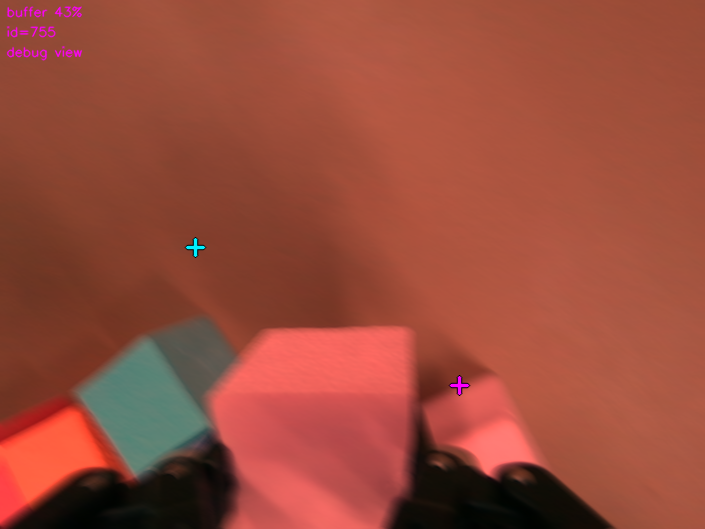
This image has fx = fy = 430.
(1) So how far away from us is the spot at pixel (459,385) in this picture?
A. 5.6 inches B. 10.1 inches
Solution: B
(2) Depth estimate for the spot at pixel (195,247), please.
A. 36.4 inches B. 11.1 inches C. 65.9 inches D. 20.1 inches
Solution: B
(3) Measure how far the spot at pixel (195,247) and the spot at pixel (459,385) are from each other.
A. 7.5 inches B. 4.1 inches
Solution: A
